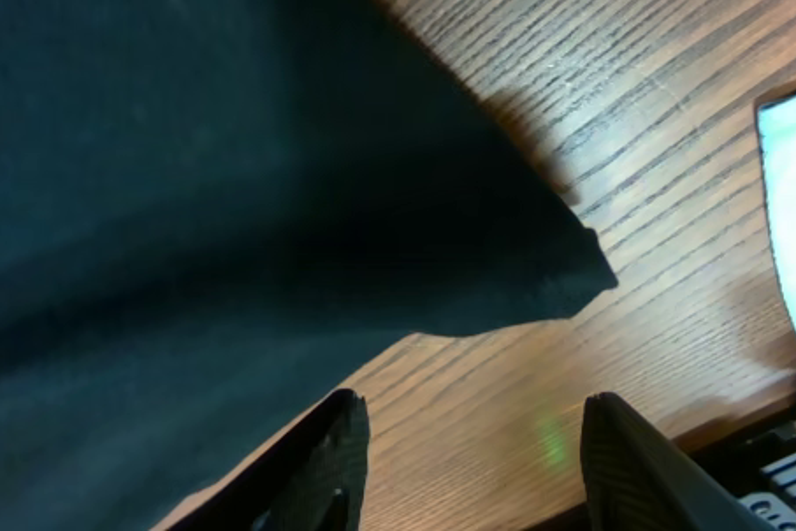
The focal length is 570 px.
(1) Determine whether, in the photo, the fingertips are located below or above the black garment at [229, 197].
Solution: The fingertips appear below the black garment at [229, 197] in the photo.
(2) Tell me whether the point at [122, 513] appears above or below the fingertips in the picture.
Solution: The point at [122, 513] appears below the fingertips in the picture.
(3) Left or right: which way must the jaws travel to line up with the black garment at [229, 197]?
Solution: The answer is left.
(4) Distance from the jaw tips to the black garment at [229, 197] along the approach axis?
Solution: Looks like 0.060 metres.
